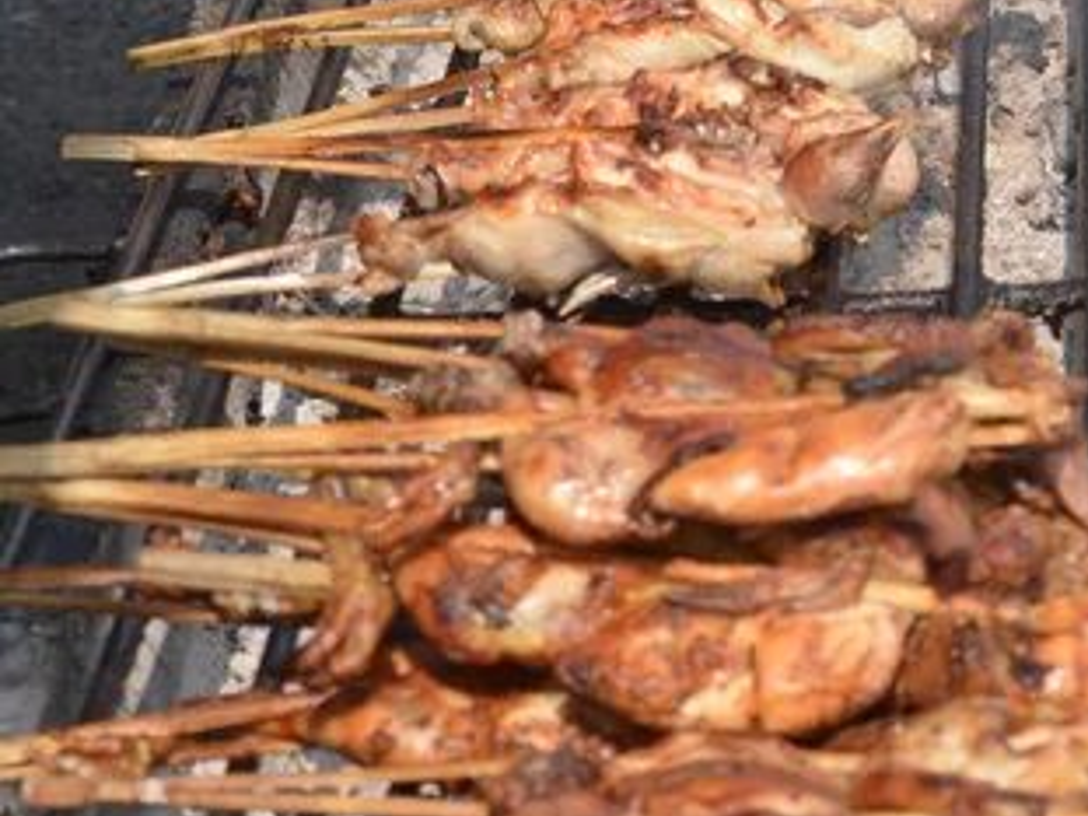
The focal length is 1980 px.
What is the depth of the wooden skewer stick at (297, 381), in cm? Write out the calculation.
Edge pixels: (197, 350), (405, 412)
Actual size ≈ 35.3 cm
Size in the image = √((405 - 197)² + (412 - 350)²) = 217 px
Distance from the camera = focal length × actual size / size in the image = 1980 × 35.3 / 217 = 322.1 cm
